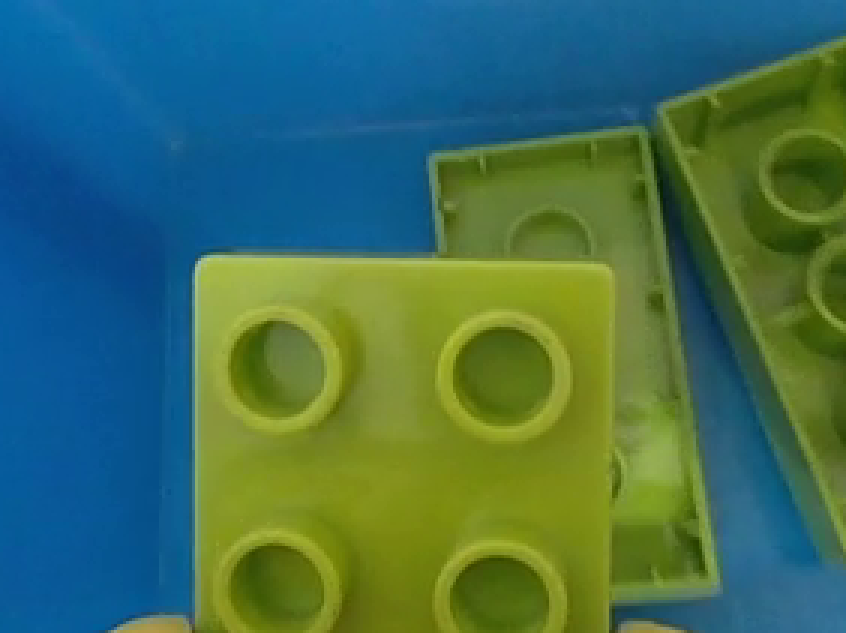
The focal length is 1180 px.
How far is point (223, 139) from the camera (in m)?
0.183
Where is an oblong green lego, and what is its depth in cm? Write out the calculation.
Pixel: (406, 559)
Opposite edges: (196, 617), (610, 615)
Size in the image = √((610 - 196)² + (617 - 615)²) = 414 px
Physical size ≈ 3.0 cm
Distance from the camera = focal length · physical size / size in the image = 1180 · 3.0 / 414 = 8.6 cm
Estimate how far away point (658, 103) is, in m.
0.172
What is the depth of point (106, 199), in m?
0.160
